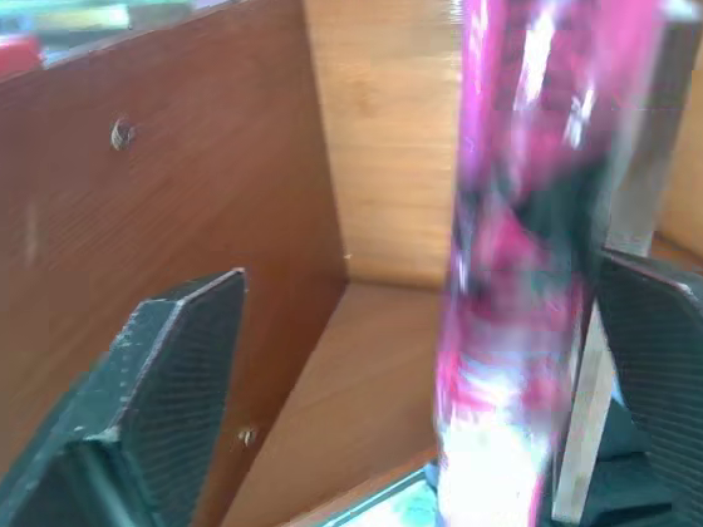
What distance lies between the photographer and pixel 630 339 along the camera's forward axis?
0.086 metres

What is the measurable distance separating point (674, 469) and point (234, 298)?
82 millimetres

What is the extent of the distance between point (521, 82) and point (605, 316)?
51 millimetres

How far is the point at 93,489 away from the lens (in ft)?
0.203

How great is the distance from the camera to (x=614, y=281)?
0.298 feet

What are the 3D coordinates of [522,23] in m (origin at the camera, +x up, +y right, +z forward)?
(0.037, 0.026, 0.074)

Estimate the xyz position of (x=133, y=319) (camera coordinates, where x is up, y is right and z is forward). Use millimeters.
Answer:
(-9, -34, 77)

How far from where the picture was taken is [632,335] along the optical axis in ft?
0.282

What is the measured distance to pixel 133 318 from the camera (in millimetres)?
78

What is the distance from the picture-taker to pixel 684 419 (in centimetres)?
7.1

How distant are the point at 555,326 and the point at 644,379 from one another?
17mm

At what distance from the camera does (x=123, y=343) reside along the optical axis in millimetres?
72

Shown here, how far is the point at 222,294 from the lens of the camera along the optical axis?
9.4 centimetres

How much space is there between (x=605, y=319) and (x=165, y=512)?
0.276 ft

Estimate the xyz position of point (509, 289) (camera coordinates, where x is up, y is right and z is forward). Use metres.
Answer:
(-0.005, 0.031, 0.098)

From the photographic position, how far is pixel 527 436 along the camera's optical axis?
0.105 m

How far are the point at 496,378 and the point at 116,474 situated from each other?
0.070 metres

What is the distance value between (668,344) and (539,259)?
2.6 cm
